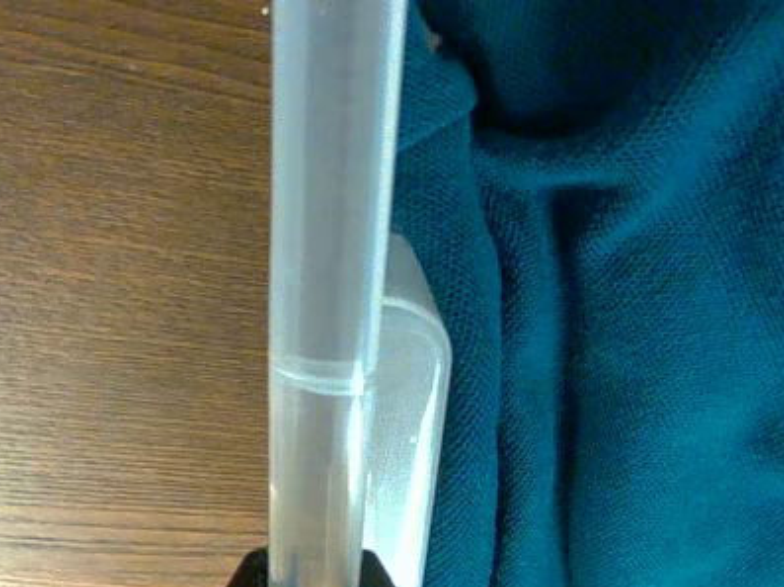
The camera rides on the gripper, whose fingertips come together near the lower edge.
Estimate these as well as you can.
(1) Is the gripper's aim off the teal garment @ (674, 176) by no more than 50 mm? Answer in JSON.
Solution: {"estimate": false}
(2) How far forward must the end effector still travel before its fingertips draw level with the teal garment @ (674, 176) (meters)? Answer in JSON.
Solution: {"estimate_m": 0.111}
